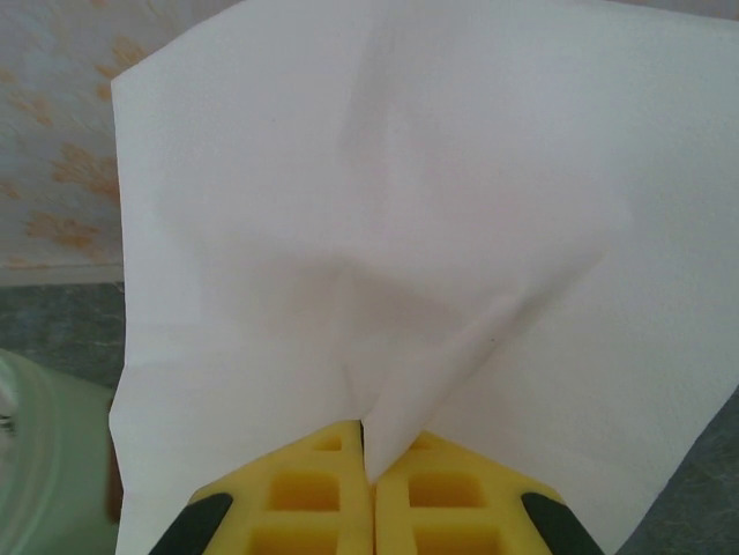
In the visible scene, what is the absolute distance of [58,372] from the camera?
207mm

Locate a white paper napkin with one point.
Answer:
(404, 208)

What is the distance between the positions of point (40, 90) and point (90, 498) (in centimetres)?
20.4

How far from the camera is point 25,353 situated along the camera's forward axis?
349 millimetres

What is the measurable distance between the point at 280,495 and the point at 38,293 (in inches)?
15.93

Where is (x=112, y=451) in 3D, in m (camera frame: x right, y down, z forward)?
(-0.122, 0.083, 0.208)

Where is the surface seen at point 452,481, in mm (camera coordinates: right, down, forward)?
(12, 32, 70)

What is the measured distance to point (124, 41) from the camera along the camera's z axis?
0.208m

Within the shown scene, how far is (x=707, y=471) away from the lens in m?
0.274

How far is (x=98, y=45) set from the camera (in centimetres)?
21.1

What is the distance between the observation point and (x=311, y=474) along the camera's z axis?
0.070 metres

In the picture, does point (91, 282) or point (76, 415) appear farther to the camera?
point (91, 282)

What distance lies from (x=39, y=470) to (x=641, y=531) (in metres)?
0.308

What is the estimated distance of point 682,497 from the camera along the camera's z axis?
0.268 metres

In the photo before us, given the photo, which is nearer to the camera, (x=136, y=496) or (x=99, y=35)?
(x=136, y=496)

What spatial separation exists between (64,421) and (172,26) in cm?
17.8

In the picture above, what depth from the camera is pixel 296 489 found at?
7.1 cm

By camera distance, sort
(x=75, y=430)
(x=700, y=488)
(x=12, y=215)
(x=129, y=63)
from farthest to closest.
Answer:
1. (x=12, y=215)
2. (x=700, y=488)
3. (x=129, y=63)
4. (x=75, y=430)
